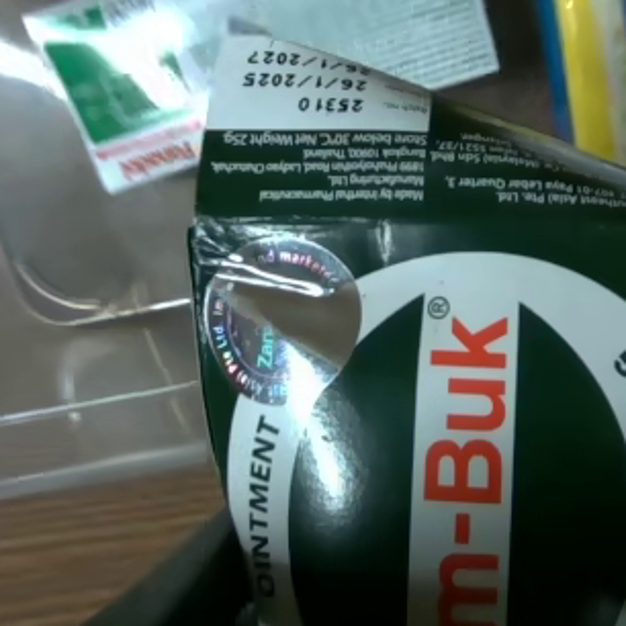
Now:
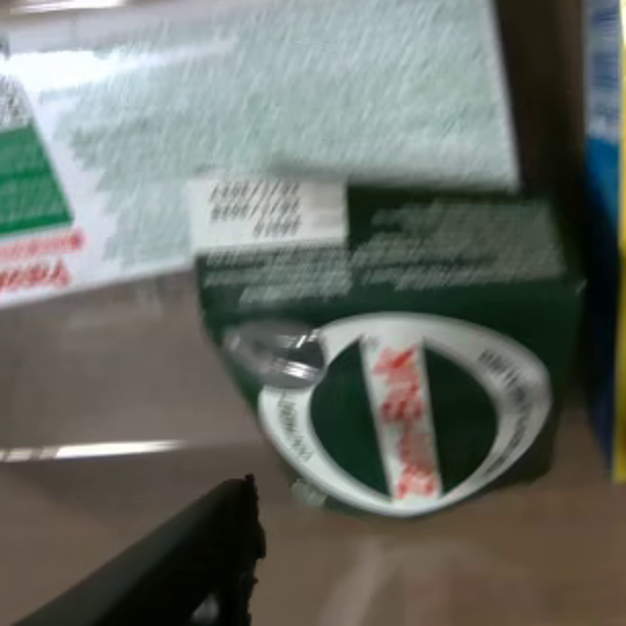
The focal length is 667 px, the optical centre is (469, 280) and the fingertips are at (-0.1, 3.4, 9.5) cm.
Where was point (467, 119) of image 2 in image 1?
[455, 5]
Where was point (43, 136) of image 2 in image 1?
[176, 50]
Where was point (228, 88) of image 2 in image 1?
[293, 4]
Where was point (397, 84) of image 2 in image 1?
out of view
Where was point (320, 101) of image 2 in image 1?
[354, 5]
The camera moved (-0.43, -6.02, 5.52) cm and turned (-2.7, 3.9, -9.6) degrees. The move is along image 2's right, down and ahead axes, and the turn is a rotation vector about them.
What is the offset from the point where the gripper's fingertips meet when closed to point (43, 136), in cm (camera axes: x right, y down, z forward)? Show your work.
Match in image 1: (176, 50)
Lens distortion: small
Corrected for the turn = (176, 50) rotated by (2.7, -3.9, 9.6) degrees = (162, -46)
Shift in y = -46 - 136 = -182 px
Pixels from centre = -46 - 280 = -326 px
Depth = (focal length * move down - pixels from centre * move ahead) / shift = (667 * (-6.02) - (-326) * 5.52) / (-182) = (-4015.34 - (-1799.52)) / (-182) = -2215.82 / (-182) = 12.2 cm
Right of the camera = (x - centre x) * depth / focal length = (43 - 469) * 12.2 / 667 = -7.8 cm
Down from the camera = (y - centre y) * depth / focal length = (136 - 280) * 12.2 / 667 = -2.6 cm
From the fingertips = (right, down, depth) - fingertips = (-7.8, -2.6, 12.2) - (-0.1, 3.4, 9.5) = (-7.7, -6.0, 2.7) cm
Is that point where the fingertips would close? no
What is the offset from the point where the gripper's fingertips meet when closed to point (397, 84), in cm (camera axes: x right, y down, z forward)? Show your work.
Match in image 1: out of view, so can't triangulate
Depth by eye ~ 11.9 cm
Right of the camera = (x - centre x) * depth / focal length = (397 - 469) * 11.9 / 667 = -1.3 cm
Down from the camera = (y - centre y) * depth / focal length = (84 - 280) * 11.9 / 667 = -3.5 cm
From the fingertips = (right, down, depth) - fingertips = (-1.3, -3.5, 11.9) - (-0.1, 3.4, 9.5) = (-1.2, -6.9, 2.4) cm
Is that point where the fingertips would close? no
